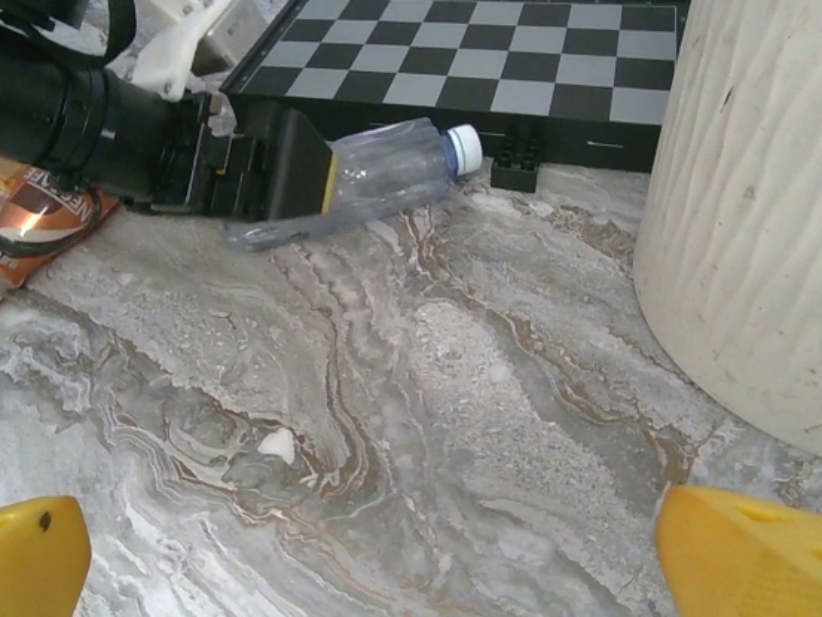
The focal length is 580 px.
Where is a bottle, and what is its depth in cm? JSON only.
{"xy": [399, 167], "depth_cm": 38.8}
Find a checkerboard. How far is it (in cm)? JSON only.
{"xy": [590, 61], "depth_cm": 42.6}
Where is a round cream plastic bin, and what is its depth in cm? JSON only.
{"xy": [739, 237], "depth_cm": 22.8}
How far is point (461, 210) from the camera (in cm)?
40.5
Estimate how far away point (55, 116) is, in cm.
25.4
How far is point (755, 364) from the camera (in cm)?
25.6
